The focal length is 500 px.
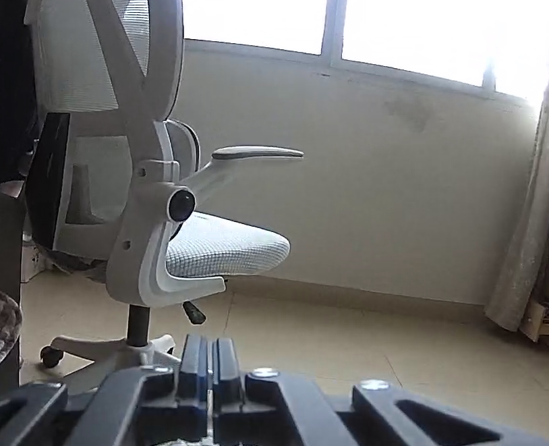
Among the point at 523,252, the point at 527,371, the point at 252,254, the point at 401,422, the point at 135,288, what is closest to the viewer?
the point at 401,422

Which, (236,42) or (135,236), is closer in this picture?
(135,236)

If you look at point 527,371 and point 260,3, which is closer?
point 527,371

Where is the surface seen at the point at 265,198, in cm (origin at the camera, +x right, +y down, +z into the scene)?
(-4.0, -11.2, 224.9)

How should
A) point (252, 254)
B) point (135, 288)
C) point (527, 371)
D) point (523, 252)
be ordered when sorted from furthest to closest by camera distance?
point (523, 252) > point (527, 371) > point (252, 254) > point (135, 288)

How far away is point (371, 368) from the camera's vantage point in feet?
5.413

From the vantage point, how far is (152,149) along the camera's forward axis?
2.647 ft

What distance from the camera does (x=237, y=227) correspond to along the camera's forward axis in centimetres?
113.7

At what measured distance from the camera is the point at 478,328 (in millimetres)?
2209

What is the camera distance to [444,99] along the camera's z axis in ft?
7.229

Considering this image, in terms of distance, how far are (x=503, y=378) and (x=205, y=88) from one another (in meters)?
1.734

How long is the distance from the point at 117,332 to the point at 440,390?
1089 millimetres

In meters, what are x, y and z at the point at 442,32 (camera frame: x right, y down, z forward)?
(0.822, -0.900, 2.194)

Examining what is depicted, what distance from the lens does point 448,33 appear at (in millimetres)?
2194

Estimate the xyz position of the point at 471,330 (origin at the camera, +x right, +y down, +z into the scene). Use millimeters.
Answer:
(924, 488, 2166)

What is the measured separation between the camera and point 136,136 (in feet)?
2.647

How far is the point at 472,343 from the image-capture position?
2003 millimetres

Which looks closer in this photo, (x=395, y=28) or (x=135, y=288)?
(x=135, y=288)

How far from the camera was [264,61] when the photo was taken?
7.158 feet

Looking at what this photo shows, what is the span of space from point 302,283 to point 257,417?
221.9 centimetres

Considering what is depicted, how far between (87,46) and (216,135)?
1424mm

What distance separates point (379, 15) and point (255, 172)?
953mm

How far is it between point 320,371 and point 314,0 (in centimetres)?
162.6
